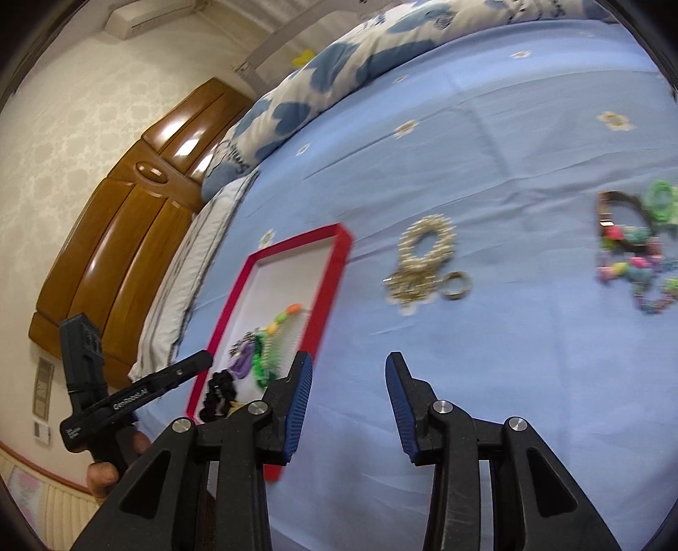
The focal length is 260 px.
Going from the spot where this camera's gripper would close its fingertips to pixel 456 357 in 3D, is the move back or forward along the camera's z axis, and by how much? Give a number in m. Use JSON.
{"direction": "forward", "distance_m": 0.038}

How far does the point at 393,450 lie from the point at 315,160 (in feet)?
1.80

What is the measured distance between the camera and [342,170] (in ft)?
1.37

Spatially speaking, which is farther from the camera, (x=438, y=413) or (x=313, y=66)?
(x=313, y=66)

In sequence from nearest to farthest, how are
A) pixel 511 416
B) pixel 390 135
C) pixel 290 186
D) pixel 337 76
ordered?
pixel 511 416, pixel 390 135, pixel 290 186, pixel 337 76

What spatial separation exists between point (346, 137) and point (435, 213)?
352 mm

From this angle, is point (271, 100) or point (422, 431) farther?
point (271, 100)

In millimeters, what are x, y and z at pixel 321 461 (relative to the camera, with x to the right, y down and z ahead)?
(-20, 142, 183)

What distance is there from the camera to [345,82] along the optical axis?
0.62m

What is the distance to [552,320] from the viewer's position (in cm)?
13.2

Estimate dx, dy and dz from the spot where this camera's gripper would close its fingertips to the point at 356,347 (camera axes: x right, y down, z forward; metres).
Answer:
(0.009, 0.013, 0.099)

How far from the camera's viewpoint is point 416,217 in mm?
259

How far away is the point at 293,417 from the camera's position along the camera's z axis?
8.1 cm

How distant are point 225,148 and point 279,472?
110.3 cm

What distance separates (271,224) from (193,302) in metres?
0.31

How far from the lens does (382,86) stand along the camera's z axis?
1.782 ft

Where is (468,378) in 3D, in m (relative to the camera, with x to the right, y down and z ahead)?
(0.082, 0.059, 0.154)

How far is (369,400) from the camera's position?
19.2cm

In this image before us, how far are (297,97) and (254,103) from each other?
103.1 cm

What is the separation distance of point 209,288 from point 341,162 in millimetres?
411

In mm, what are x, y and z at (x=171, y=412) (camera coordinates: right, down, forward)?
(-354, 248, 405)

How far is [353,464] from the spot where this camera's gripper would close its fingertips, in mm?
102

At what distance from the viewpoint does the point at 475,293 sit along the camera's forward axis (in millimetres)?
181

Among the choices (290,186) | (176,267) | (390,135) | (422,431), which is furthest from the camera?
(176,267)

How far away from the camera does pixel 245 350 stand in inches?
12.61

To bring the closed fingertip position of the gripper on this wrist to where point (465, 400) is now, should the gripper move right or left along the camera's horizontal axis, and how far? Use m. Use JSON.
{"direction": "right", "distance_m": 0.078}

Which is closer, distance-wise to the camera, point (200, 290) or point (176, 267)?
point (200, 290)
